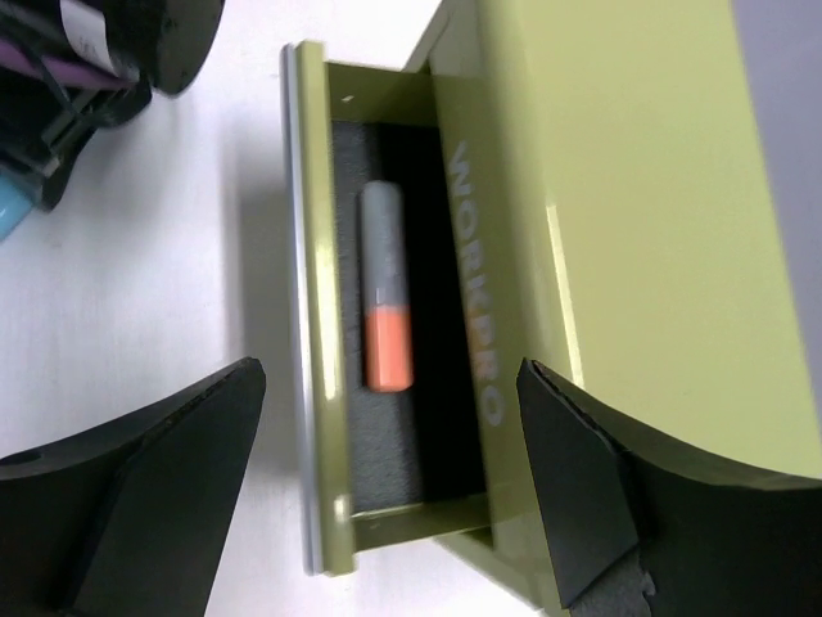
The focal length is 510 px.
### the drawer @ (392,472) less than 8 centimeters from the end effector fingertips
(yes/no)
No

